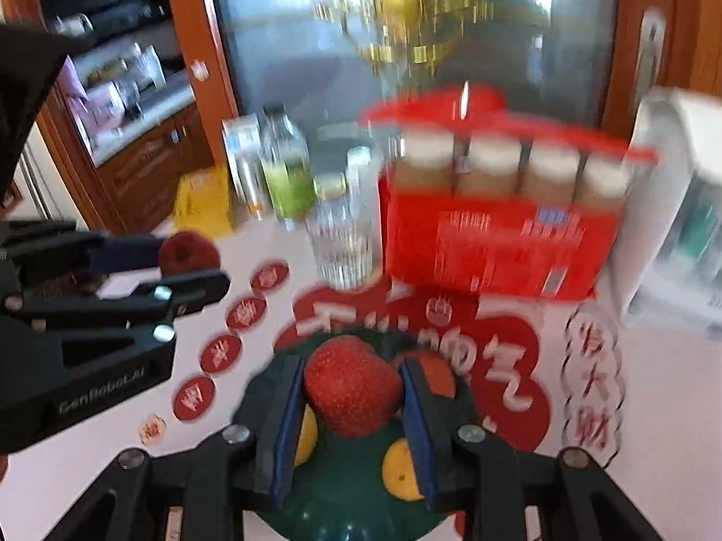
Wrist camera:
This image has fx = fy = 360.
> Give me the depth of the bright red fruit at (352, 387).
Roughly 0.098 m
